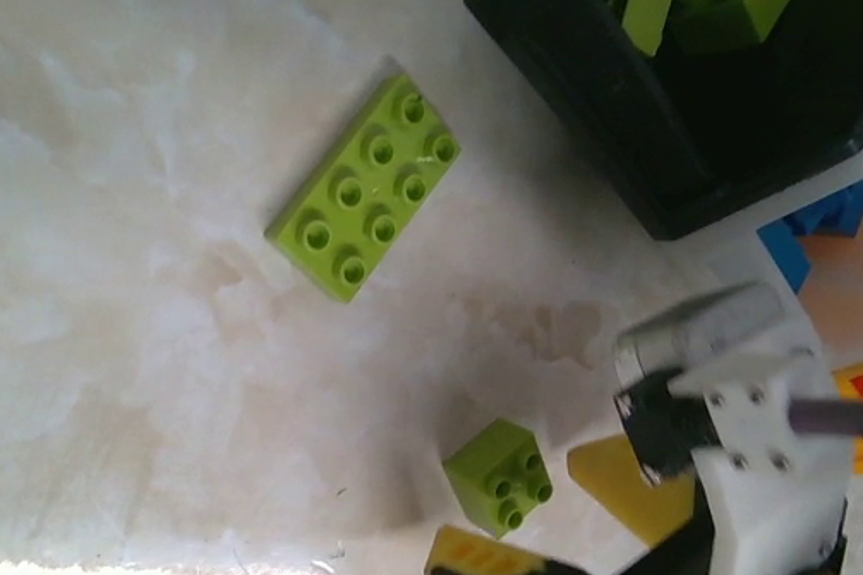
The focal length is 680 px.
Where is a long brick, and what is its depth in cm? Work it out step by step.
Location: (364, 187)
Opposite edges: (302, 272), (433, 105)
Size in the image = sqrt((433 - 302)**2 + (272 - 105)**2) = 212 px
True size ~ 6.5 cm
Distance from the camera = focal length * true size / size in the image = 680 * 6.5 / 212 = 20.8 cm
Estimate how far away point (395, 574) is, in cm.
26.2
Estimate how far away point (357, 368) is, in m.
0.229
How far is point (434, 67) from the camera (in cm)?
21.5
